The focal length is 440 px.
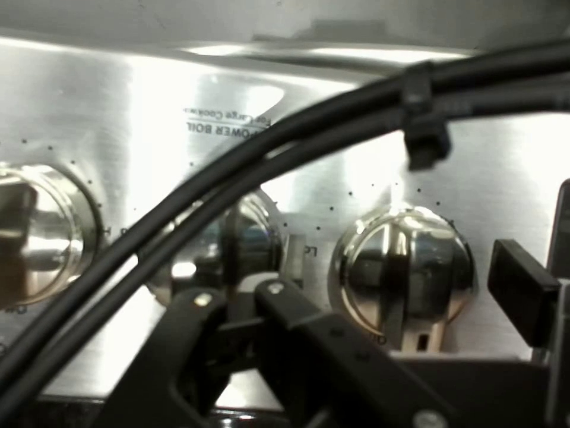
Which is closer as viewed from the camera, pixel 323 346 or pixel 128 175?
pixel 323 346

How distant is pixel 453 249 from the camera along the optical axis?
0.486ft

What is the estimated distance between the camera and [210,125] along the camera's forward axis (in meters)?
0.17

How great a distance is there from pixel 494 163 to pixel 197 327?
0.421 ft

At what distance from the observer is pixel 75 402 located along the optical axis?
0.603 ft

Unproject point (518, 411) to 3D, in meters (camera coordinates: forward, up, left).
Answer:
(0.080, -0.038, -0.045)

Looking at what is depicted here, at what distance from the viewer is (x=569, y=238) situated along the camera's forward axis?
16.9 centimetres

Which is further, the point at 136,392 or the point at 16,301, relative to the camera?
the point at 16,301

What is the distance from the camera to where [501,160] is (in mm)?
165

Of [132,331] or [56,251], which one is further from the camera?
[132,331]

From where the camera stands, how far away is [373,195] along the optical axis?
0.557ft

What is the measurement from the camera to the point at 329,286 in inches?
6.88

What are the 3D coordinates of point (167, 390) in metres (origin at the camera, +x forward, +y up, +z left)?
(0.087, -0.034, 0.023)

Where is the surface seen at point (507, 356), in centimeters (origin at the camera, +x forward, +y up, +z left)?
(17.6, -6.0, -9.4)

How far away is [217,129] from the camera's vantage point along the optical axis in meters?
0.17

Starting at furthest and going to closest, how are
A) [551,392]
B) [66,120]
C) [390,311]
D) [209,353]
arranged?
[66,120]
[390,311]
[209,353]
[551,392]

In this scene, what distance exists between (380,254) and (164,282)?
75 millimetres

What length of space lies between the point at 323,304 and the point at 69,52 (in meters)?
0.13

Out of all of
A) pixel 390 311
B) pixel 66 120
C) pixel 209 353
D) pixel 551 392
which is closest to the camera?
pixel 551 392

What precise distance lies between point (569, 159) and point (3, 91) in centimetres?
21.6

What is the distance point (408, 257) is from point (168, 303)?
0.276 feet

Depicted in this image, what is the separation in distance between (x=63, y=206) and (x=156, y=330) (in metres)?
0.08

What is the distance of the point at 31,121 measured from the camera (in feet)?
0.56
